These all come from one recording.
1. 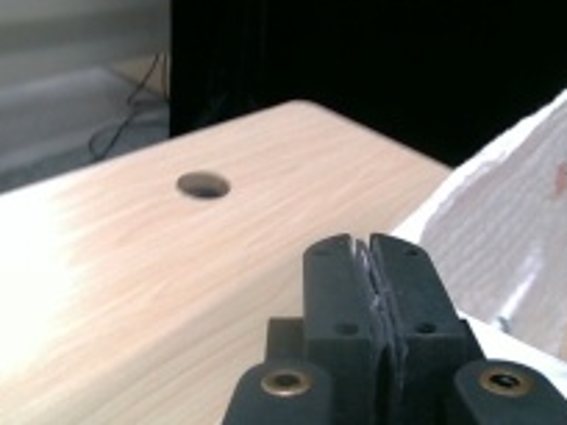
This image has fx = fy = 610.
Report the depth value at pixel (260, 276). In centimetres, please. 47.0 centimeters.
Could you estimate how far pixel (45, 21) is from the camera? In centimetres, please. 167.1 centimeters.
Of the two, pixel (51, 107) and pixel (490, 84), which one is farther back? Pixel (51, 107).
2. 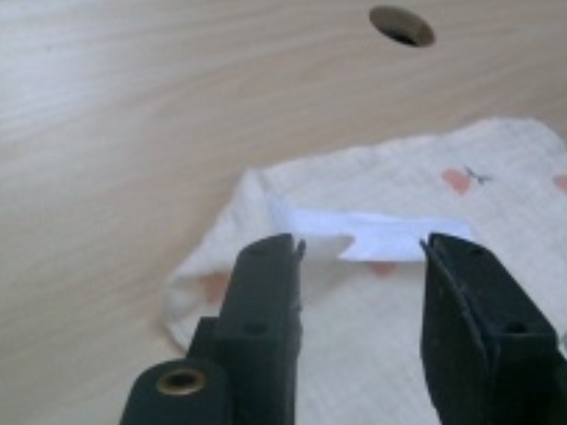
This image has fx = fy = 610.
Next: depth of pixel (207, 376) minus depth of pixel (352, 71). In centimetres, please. -30.0 centimeters.
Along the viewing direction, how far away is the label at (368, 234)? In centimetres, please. 27.0 centimeters.
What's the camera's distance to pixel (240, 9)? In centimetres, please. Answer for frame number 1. 147.5 centimeters.
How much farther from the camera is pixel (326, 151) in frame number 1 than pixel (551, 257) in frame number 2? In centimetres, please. 36.5 centimeters.
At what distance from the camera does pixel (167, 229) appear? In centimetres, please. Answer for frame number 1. 50.3 centimeters.
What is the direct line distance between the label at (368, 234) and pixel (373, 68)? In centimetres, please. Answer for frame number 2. 15.1 centimeters.
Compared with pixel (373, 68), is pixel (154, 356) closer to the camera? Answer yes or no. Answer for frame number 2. Yes.
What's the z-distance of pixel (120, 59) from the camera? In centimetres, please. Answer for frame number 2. 32.2 centimeters.
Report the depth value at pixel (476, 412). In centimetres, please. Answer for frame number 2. 7.4 centimeters.
